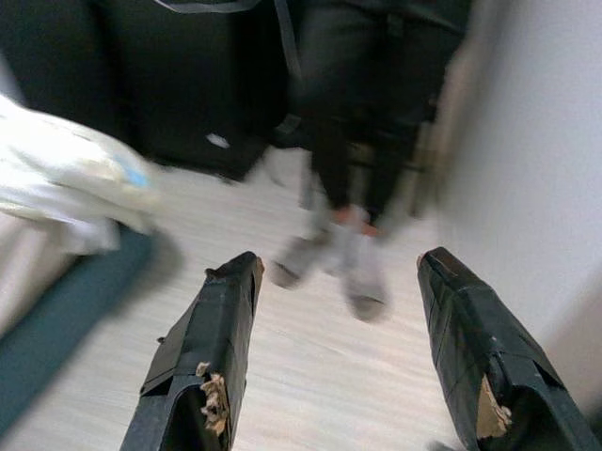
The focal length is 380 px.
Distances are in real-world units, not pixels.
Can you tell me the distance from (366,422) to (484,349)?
0.846 metres

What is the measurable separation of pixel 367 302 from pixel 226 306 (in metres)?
0.968

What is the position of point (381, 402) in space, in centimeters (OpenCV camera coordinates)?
(17.4, 39.6, 83.6)

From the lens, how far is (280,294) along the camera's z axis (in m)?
1.055

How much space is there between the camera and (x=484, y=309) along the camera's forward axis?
73 mm

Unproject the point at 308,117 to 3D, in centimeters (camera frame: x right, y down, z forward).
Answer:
(1.4, -24.3, 88.4)

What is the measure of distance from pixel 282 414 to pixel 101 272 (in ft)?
1.731

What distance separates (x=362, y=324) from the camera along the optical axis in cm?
98.7

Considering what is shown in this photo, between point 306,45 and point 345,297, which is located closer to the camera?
point 306,45

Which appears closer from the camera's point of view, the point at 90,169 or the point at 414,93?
the point at 90,169

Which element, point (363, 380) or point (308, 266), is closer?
point (363, 380)

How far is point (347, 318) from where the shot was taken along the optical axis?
3.277ft

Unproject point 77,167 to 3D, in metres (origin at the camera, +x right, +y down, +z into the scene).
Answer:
(-0.403, -0.099, 0.680)

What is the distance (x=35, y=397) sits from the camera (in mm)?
832

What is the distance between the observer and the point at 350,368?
0.892m

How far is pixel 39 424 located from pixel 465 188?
1168mm

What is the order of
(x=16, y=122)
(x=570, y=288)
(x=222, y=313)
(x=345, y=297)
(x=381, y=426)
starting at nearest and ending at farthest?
(x=222, y=313)
(x=570, y=288)
(x=16, y=122)
(x=381, y=426)
(x=345, y=297)

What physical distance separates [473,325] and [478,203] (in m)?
0.939

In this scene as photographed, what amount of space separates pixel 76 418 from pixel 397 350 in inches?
28.95

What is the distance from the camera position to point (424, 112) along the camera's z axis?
0.932 meters

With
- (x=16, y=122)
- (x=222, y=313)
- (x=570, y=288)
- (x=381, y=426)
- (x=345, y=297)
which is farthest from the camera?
(x=345, y=297)

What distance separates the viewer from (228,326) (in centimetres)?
7.0

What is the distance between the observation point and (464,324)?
7.3 cm
